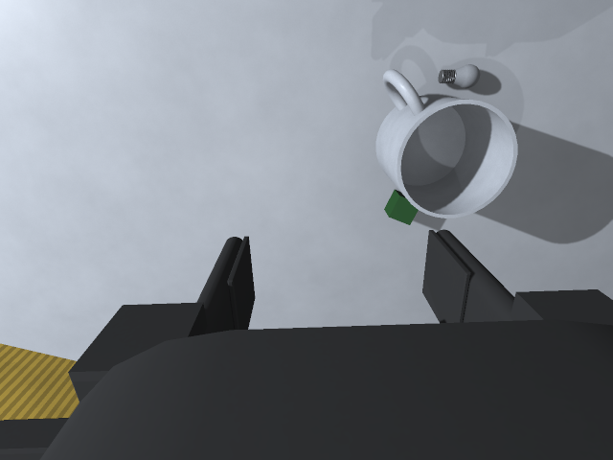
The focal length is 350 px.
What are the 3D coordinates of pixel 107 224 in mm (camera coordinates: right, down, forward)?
(-218, -6, 390)

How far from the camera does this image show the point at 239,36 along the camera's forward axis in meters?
0.32

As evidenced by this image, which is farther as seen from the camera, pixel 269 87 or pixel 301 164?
pixel 301 164

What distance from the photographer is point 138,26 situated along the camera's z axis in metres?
0.32

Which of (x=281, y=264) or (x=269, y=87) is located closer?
(x=269, y=87)

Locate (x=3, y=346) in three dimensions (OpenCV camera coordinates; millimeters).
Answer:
(-435, 167, 509)

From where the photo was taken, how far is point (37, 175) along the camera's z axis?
369mm

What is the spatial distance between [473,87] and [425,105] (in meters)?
0.10

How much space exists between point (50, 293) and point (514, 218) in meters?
0.54

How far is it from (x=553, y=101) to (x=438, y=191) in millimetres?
139

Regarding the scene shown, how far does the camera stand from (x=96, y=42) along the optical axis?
32.2cm

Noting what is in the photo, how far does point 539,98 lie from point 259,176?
0.28 metres

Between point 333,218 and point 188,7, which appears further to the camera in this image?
point 333,218

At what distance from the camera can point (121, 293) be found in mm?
424

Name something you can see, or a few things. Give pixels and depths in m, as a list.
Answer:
- bulb (461, 76): 0.315 m
- block (400, 208): 0.355 m
- mug (444, 149): 0.353 m

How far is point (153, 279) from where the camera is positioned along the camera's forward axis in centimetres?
41.6

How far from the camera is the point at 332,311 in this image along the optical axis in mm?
432

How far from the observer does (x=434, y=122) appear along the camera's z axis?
0.34 metres
